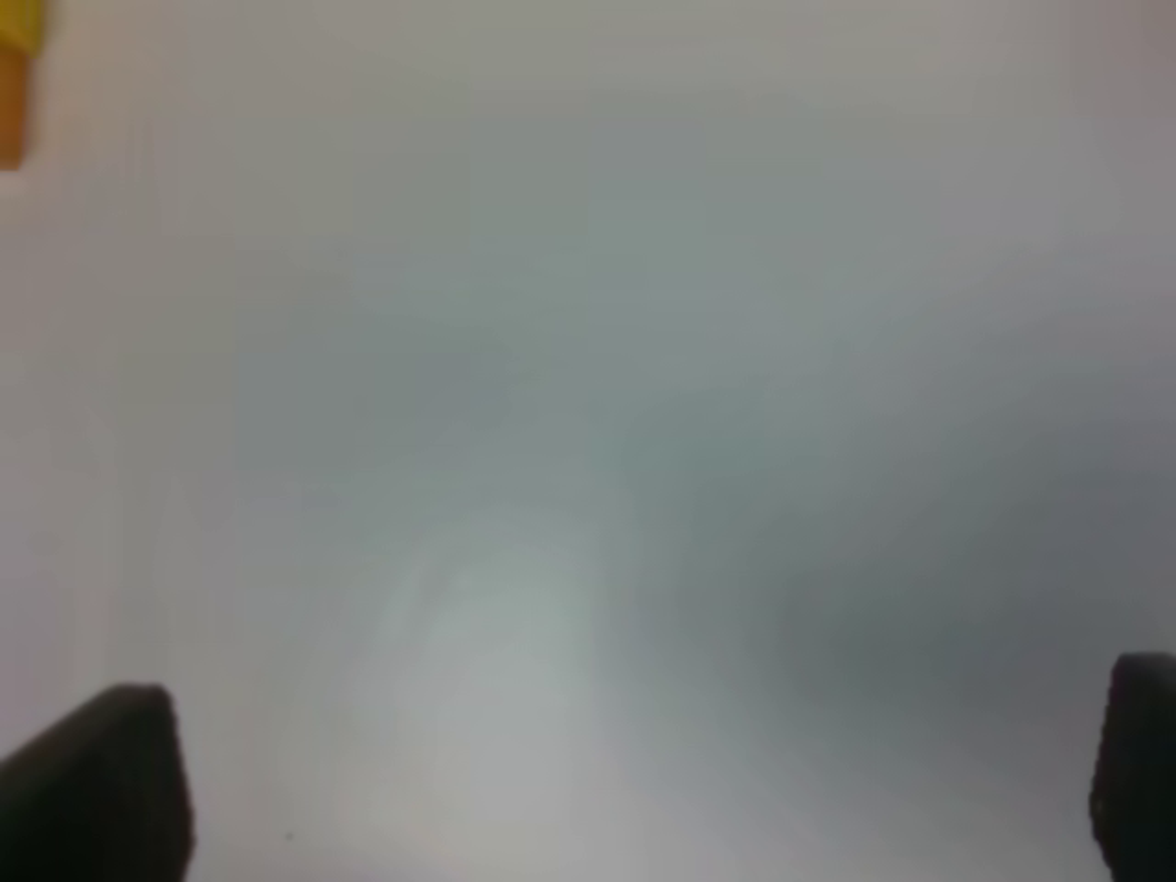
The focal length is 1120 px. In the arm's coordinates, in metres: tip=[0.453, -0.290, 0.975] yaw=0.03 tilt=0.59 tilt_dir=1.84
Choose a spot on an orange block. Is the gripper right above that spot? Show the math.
Orange block: pixel (13, 63)
Where the gripper would land: (689, 669)
Gap right in the image: about -0.214 m
Gap up in the image: about 0.194 m
Image right, in the arm's axes = (cos(yaw), sin(yaw)) = (cos(0.03), sin(0.03)) = (1.000, 0.030)
Image up, in the arm's axes = (-sin(yaw), cos(yaw)) = (-0.030, 1.000)
Move = gap right * image right + gap up * image up = -0.214 * (1.000, 0.030) + 0.194 * (-0.030, 1.000) = (-0.220, 0.188) m
New position = tip + move = (0.453, -0.290) + (-0.220, 0.188) = (0.233, -0.102) m
Distance to move = sqrt((-0.220)^2 + 0.188^2) = 0.289 m
Lined up (within 0.02 m)? 0.289 >= 0.02, so no
